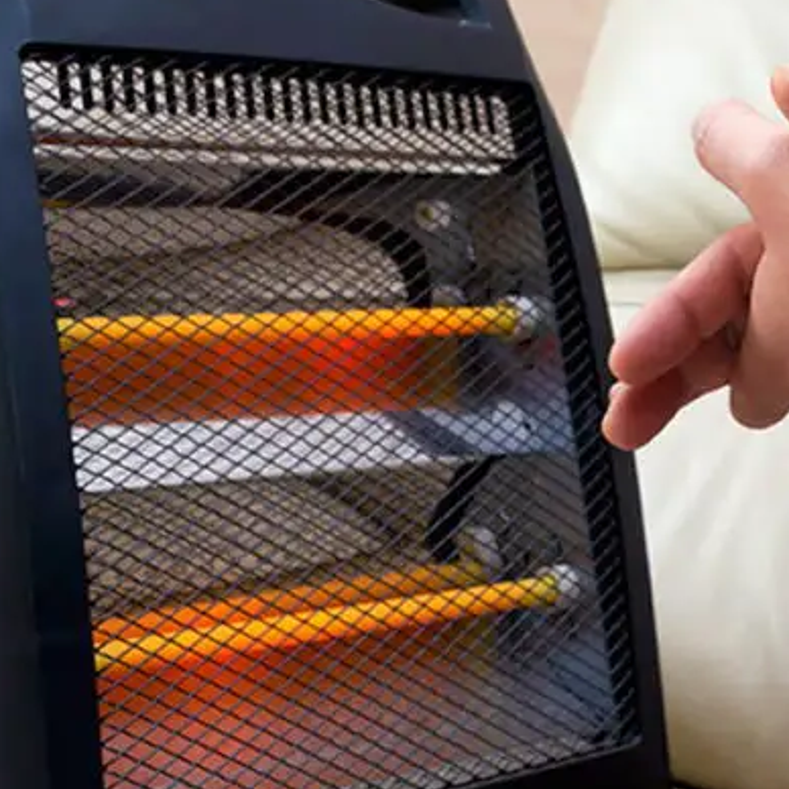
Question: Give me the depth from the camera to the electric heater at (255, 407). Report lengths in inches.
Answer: Roughly 34.9 inches from the viewpoint.

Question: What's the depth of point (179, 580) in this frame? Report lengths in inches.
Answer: That's 33.8 inches.

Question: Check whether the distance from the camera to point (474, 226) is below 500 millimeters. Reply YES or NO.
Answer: NO

